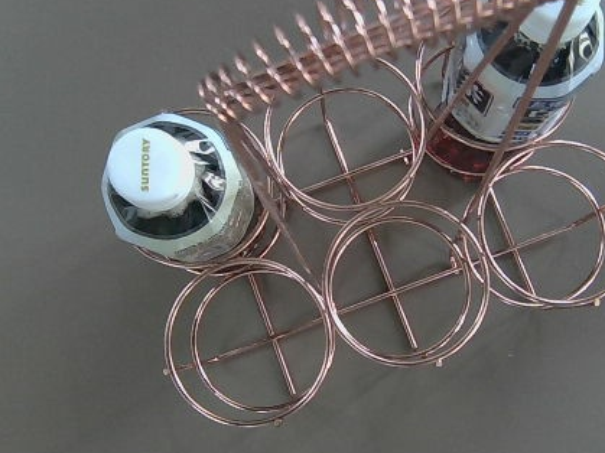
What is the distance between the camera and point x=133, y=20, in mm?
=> 499 mm
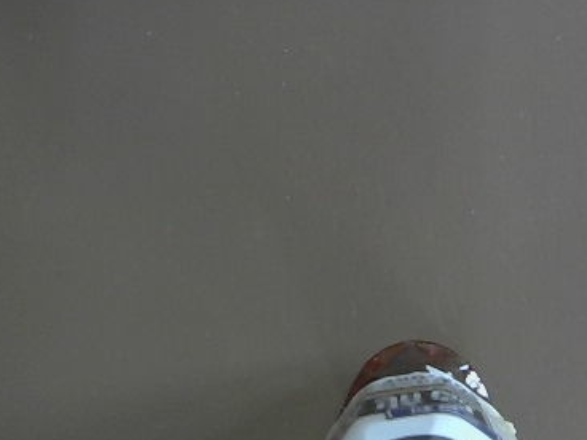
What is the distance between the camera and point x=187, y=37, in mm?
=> 401 mm
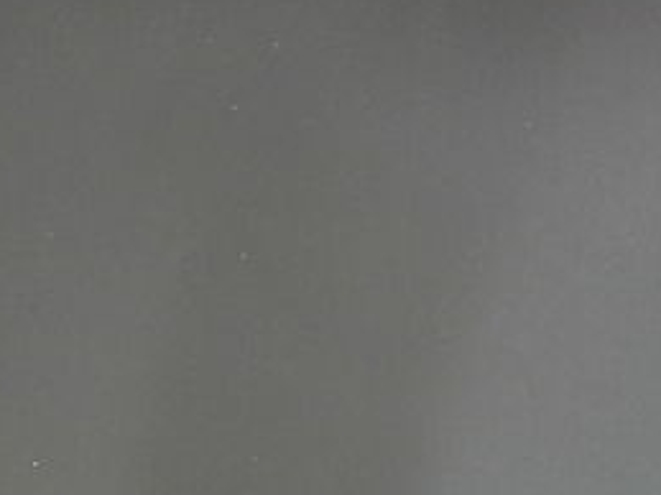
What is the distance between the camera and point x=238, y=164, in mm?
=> 390 mm
